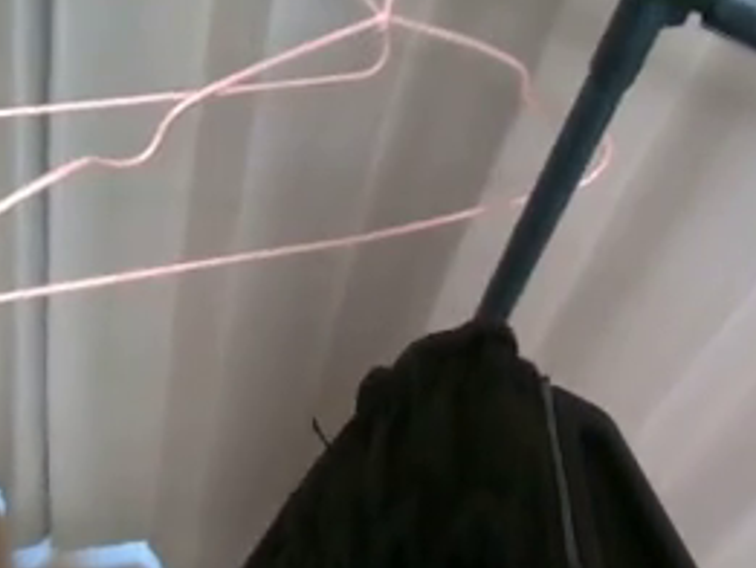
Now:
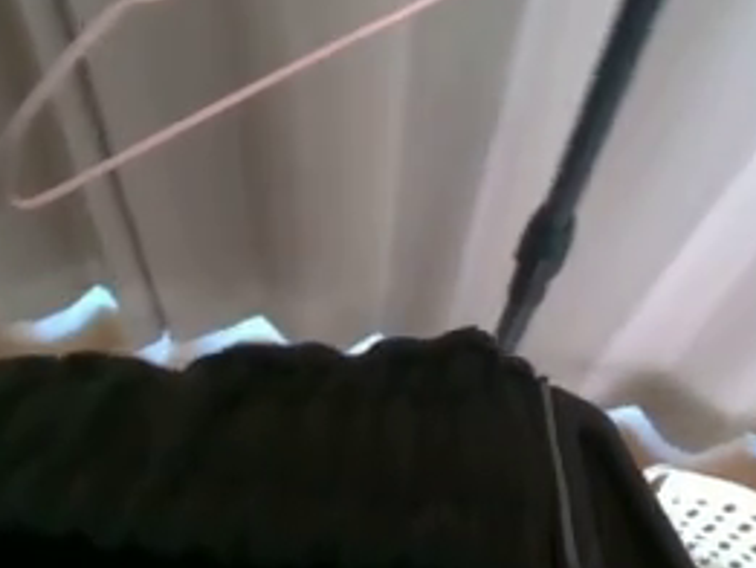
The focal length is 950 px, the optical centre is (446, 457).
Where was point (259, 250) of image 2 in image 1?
[162, 459]
